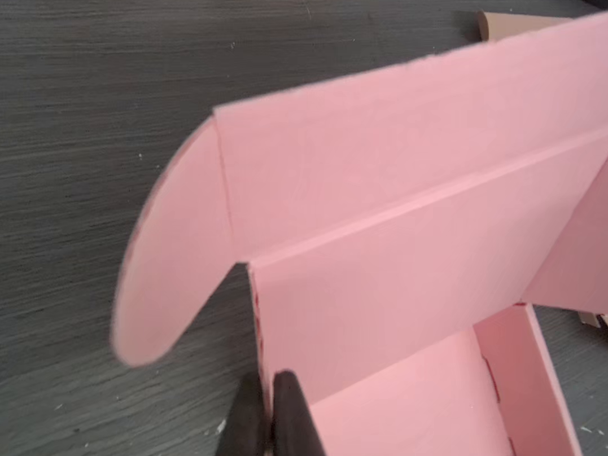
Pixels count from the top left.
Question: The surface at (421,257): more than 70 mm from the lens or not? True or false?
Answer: true

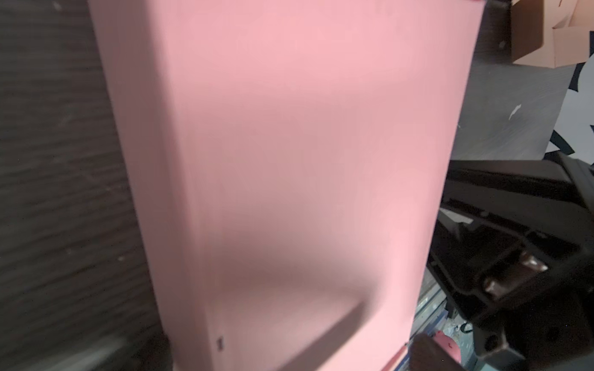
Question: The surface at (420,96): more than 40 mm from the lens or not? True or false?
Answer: true

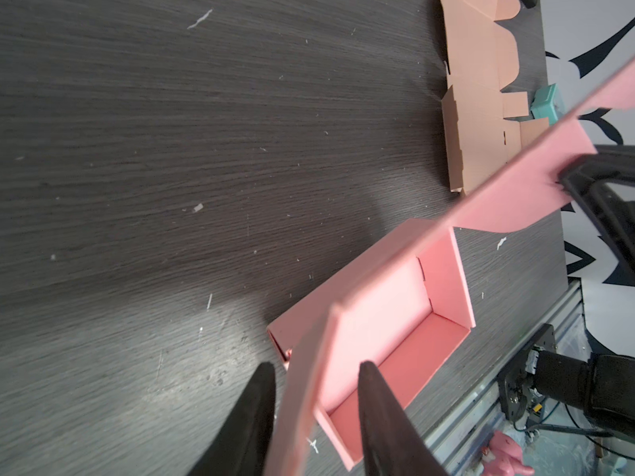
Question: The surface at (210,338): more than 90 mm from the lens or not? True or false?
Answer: true

